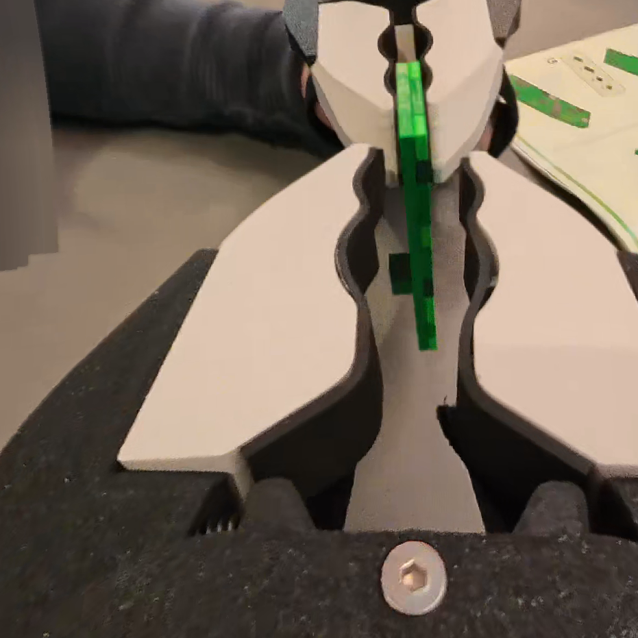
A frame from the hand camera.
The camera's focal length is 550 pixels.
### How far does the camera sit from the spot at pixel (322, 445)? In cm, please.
7.5 cm.

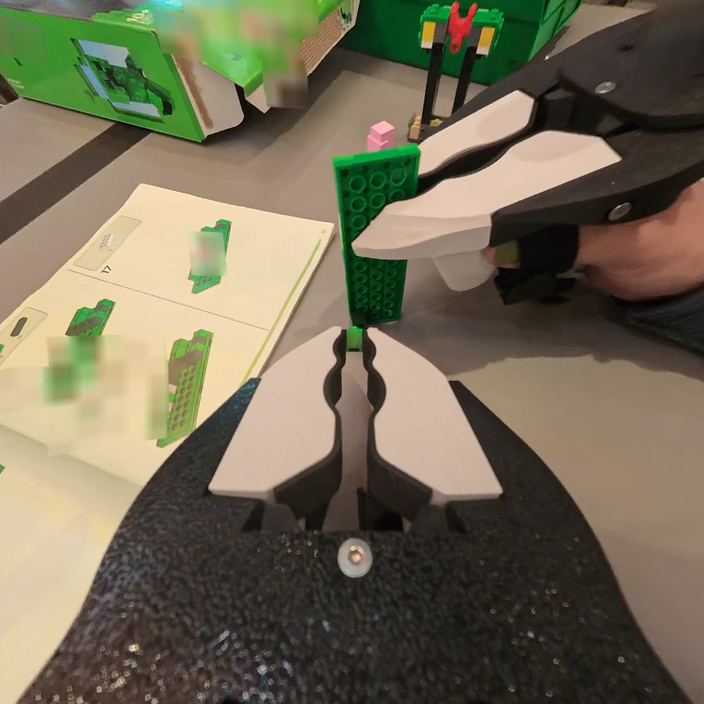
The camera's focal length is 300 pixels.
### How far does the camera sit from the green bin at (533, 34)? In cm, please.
26.1 cm.

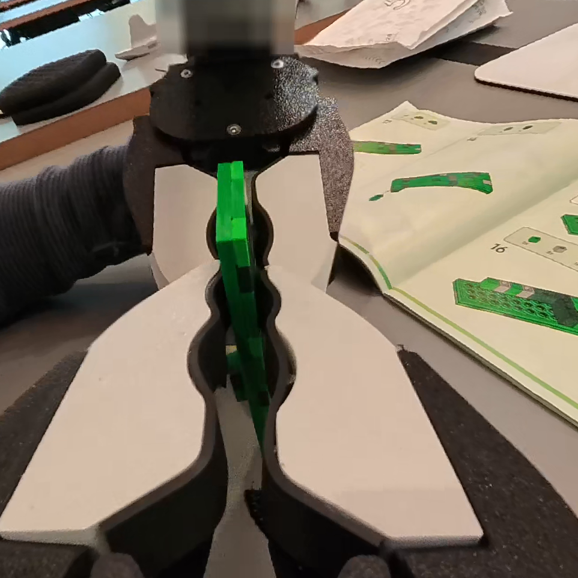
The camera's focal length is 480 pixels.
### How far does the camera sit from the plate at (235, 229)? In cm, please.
10.2 cm.

